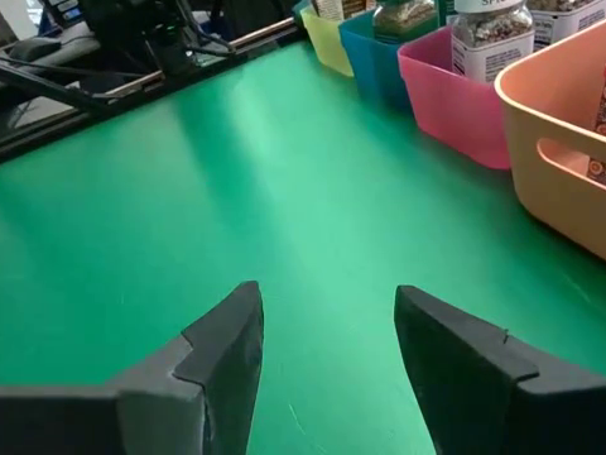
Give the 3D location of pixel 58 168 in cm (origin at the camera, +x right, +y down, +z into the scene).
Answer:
(-32.8, -7.9, 54.1)

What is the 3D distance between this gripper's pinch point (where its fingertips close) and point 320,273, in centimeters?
15.9

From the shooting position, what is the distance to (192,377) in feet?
0.198

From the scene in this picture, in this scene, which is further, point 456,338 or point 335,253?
point 335,253

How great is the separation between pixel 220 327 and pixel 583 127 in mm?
289

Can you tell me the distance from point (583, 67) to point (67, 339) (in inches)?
15.00

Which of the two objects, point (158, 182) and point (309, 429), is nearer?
point (309, 429)

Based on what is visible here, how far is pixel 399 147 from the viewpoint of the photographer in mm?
352

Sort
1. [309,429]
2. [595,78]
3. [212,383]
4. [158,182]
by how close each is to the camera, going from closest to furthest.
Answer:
[212,383] < [309,429] < [595,78] < [158,182]

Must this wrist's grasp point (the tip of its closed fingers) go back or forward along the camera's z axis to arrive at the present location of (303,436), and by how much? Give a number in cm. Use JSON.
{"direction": "forward", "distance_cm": 8.2}

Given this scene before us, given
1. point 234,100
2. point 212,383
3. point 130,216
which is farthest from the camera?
point 234,100

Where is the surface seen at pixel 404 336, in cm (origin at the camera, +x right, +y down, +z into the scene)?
(2.4, 2.6, 9.6)

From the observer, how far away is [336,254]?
0.910ft

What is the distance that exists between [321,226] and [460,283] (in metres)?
0.108

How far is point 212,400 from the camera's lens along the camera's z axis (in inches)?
2.57

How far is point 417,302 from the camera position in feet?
0.298

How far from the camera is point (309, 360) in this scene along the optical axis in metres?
0.221

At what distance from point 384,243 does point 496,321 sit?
3.41 inches

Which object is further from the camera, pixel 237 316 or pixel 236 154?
pixel 236 154

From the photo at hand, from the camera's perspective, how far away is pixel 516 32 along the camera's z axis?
0.270 m

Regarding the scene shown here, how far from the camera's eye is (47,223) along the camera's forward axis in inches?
16.89

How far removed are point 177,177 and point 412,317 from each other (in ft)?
1.231

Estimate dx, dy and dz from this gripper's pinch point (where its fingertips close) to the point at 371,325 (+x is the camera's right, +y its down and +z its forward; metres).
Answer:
(0.030, 0.035, 0.118)

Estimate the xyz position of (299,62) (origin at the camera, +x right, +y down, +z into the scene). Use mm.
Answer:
(-5, -233, 581)

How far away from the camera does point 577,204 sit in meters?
0.207

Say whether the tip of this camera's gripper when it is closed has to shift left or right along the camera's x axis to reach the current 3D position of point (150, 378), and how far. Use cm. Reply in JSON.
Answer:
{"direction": "left", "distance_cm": 3.1}

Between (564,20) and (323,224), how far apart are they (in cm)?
21.5
